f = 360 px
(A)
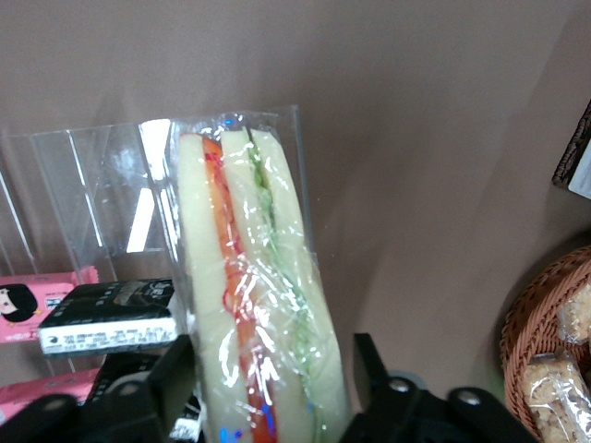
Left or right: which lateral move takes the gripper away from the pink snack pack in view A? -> right
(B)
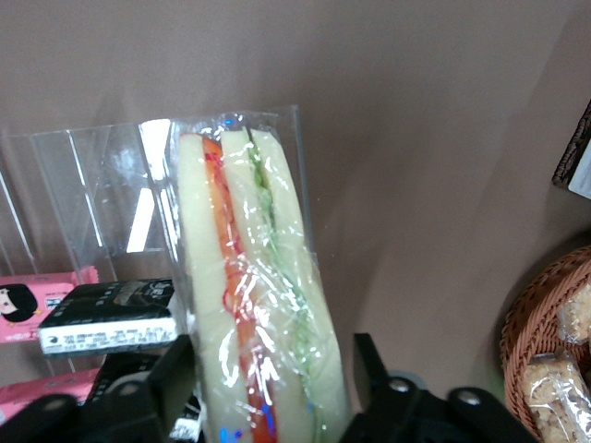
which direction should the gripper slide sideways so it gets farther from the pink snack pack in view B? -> right
